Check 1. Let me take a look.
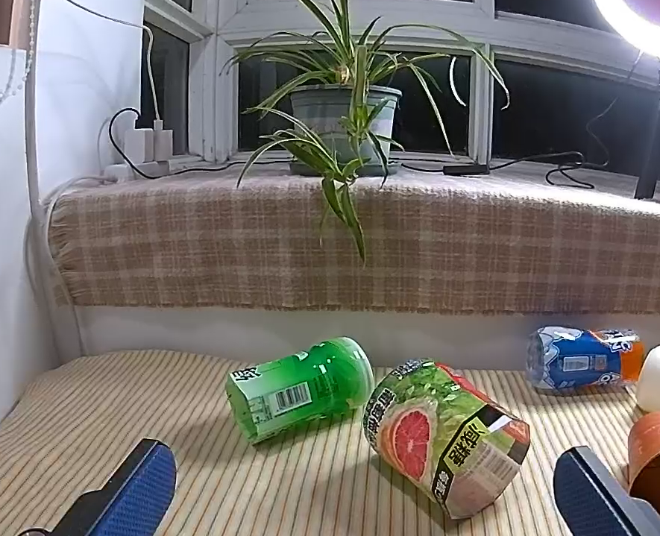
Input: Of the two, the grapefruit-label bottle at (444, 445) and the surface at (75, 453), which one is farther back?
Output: It's the surface at (75, 453).
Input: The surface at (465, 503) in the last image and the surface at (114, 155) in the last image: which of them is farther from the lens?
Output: The surface at (114, 155) in the last image is farther.
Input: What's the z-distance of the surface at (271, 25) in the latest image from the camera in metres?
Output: Roughly 1.102 meters from the viewpoint.
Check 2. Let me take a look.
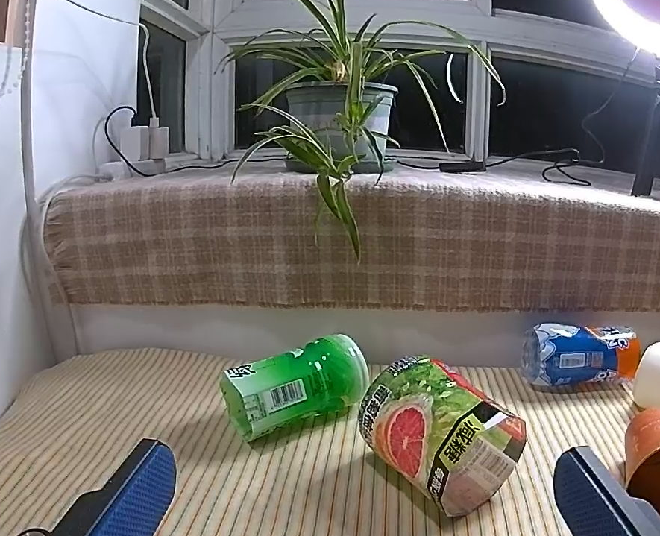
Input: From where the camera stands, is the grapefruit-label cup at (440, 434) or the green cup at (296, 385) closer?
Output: It's the grapefruit-label cup.
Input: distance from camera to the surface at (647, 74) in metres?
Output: Its depth is about 1.059 meters.
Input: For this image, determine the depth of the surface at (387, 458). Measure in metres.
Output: About 0.298 meters from the camera.
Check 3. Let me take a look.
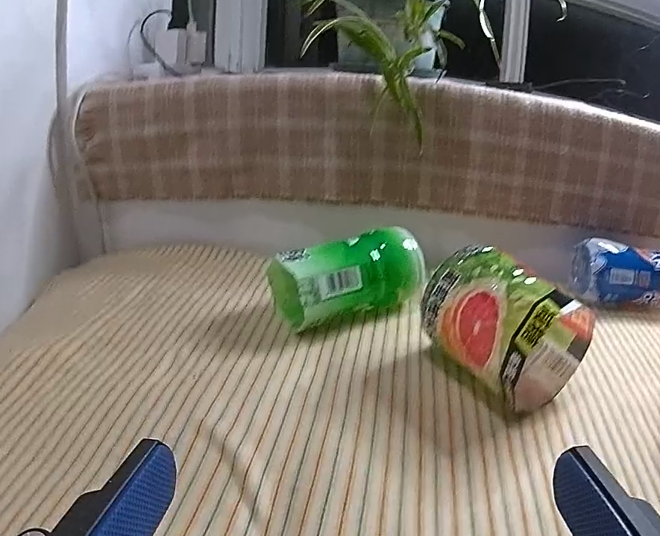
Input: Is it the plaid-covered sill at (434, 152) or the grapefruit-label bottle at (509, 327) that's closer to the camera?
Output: The grapefruit-label bottle is closest.
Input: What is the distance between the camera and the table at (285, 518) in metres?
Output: The camera is 0.202 meters from the table at (285, 518).
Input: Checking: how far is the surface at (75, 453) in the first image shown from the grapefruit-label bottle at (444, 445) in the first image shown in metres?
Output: Best guess: 0.307 meters.
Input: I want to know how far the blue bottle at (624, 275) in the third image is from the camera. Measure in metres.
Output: I'd estimate 0.391 meters.
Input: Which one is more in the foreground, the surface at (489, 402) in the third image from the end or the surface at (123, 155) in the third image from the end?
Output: It looks like the surface at (489, 402) in the third image from the end is nearer.
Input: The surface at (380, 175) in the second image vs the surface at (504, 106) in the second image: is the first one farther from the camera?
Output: no
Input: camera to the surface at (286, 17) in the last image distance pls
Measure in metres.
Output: The depth is 1.136 meters.
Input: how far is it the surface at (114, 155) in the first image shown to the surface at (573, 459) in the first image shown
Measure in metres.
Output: approx 0.733 meters
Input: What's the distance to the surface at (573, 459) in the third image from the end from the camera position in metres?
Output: That's 0.087 meters.
